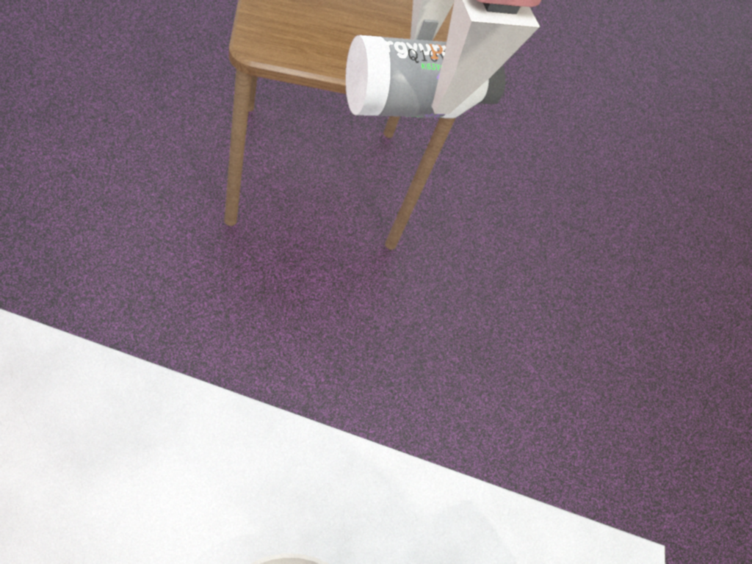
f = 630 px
Roughly how far is the bottle at (405, 78) from pixel (346, 42) in the actual scene (inches)? Answer in JSON.
Answer: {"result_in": 31.6}
Roughly how far is pixel (270, 563) from pixel (290, 557) in the actual scene (inches)? Answer in JSON.
Answer: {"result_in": 0.6}
Roughly how far is pixel (427, 22) from pixel (131, 238) in the actual scene (inches)? Answer in JSON.
Answer: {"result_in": 42.4}
Roughly how far is pixel (181, 334) from pixel (123, 451) in the actual scene (inches)? Answer in JSON.
Answer: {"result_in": 29.8}
What's the camera depth reading for the bottle at (405, 78) (inches)? Answer in JSON.
Answer: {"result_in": 16.3}
Say the depth of pixel (346, 42). In inches, please. Answer in JSON.
Answer: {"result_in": 45.3}
For this image, is pixel (123, 451) less than 39 in away from the camera? Answer in JSON.
Answer: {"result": true}
